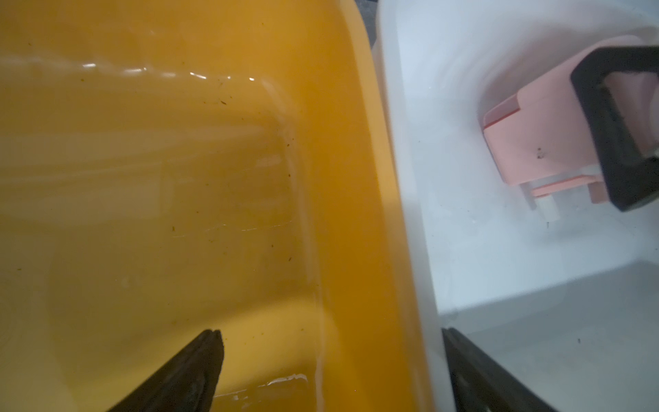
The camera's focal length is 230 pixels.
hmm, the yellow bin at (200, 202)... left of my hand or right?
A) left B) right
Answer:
A
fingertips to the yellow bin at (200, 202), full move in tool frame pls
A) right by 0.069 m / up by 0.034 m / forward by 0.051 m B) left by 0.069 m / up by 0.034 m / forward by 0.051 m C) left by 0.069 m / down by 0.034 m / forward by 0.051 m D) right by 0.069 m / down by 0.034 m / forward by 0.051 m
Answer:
B
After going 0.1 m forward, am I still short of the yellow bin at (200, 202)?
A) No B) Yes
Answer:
A
